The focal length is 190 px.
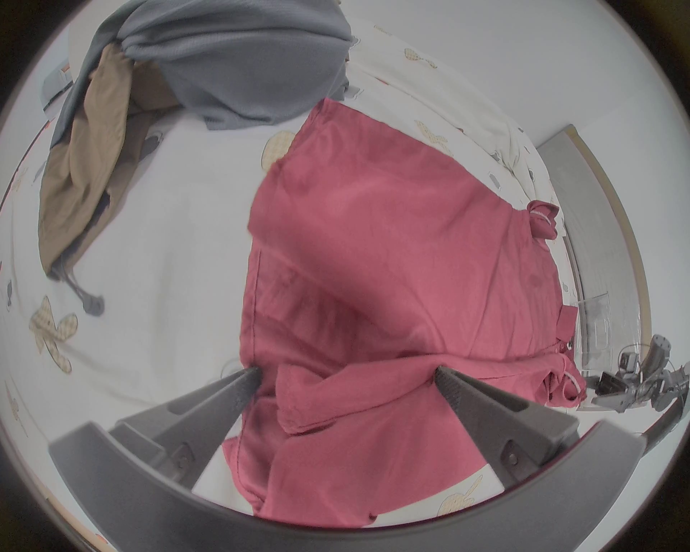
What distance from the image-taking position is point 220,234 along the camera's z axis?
0.339 ft

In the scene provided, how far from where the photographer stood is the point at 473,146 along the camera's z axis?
318 mm

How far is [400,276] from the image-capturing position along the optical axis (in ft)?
0.430

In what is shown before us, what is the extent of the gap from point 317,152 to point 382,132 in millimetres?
65

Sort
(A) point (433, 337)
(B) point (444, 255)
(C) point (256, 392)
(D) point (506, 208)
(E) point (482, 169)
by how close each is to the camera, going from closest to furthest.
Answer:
(C) point (256, 392) < (A) point (433, 337) < (B) point (444, 255) < (D) point (506, 208) < (E) point (482, 169)

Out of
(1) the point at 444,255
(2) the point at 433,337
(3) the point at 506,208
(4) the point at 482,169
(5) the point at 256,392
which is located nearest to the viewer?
(5) the point at 256,392

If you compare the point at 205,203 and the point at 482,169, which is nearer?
the point at 205,203

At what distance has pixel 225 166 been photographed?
0.115 meters

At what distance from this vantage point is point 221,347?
0.089m

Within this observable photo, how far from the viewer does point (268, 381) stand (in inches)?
3.61

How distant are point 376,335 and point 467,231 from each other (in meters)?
0.148

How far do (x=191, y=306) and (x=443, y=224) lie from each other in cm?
20.5

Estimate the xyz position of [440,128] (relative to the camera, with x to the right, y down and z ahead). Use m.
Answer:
(0.182, -0.285, 0.274)

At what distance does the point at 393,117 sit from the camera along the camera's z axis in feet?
0.703

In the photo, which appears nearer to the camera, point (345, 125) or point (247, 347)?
point (247, 347)

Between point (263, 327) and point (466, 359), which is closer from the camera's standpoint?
point (263, 327)

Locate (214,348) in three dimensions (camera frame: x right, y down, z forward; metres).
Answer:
(-0.073, 0.040, 0.087)

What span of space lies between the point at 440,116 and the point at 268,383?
20.75 inches

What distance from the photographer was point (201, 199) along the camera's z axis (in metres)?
0.103

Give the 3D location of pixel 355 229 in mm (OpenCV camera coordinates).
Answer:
(7, -33, 125)

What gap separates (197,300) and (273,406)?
0.240ft

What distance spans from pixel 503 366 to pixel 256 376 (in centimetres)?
21.1

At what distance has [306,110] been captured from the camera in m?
0.154
